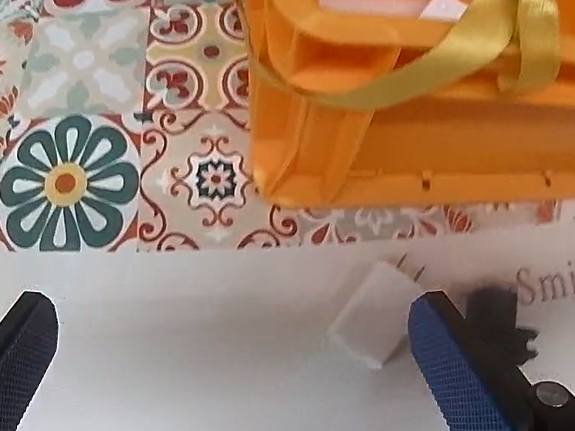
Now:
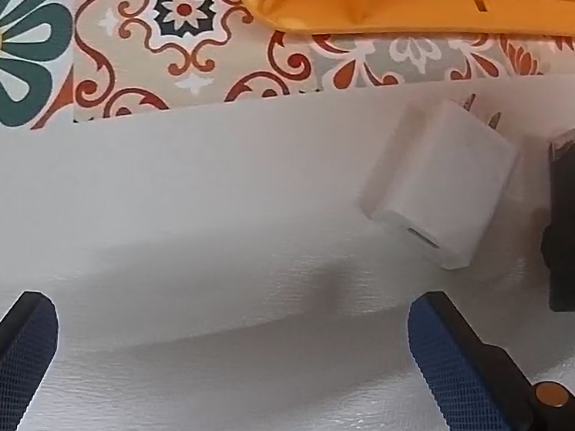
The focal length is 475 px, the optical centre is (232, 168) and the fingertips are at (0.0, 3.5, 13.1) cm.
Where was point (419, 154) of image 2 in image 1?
[355, 300]
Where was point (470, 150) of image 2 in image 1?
[391, 297]
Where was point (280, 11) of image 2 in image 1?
[279, 191]
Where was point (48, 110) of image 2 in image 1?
[119, 240]
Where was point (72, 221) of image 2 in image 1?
[131, 316]
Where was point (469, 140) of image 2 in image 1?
[391, 292]
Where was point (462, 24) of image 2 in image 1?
[409, 199]
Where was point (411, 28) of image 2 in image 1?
[371, 203]
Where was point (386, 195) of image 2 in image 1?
[334, 323]
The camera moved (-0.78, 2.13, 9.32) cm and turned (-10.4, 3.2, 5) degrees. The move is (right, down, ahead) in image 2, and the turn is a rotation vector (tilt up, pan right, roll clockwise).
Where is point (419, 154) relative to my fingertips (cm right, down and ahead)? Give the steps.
Same point in image 1: (355, 300)
Lens distortion: small
Without the rotation = (355, 300) rotated by (10.4, -3.2, -5) degrees = (331, 200)
Parallax in x = 331 - 419 = -88 px
Pixels from centre = 331 - 232 = 99 px
Depth = (focal length × move right - pixels from centre × move ahead) / parallax = (475 × (-0.78) - 99 × 9.32) / (-88) = (-370.5 - 922.68) / (-88) = -1293.18 / (-88) = 14.7 cm
Right of the camera ≈ 6.1 cm
Down from the camera ≈ -0.5 cm
From the fingertips = (right, down, depth) - fingertips = (6.1, -0.5, 14.7) - (0.0, 3.5, 13.1) = (6.1, -4.0, 1.6) cm
Is that point where the fingertips would close? no
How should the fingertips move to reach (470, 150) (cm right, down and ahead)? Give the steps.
Same point in image 1: (391, 297)
Lens distortion: significant, but it mostly cancels in the depth
Without the rotation = (391, 297) rotated by (10.4, -3.2, -5) degrees = (364, 194)
Parallax in x = 364 - 470 = -106 px
Pixels from centre = 364 - 232 = 132 px
Depth = (focal length × move right - pixels from centre × move ahead) / parallax = (475 × (-0.78) - 132 × 9.32) / (-106) = (-370.5 - 1230.24) / (-106) = -1600.74 / (-106) = 15.1 cm
Right of the camera ≈ 8.3 cm
Down from the camera ≈ -0.6 cm
From the fingertips = (right, down, depth) - fingertips = (8.3, -0.6, 15.1) - (0.0, 3.5, 13.1) = (8.3, -4.1, 2.0) cm
Is that point where the fingertips would close? no
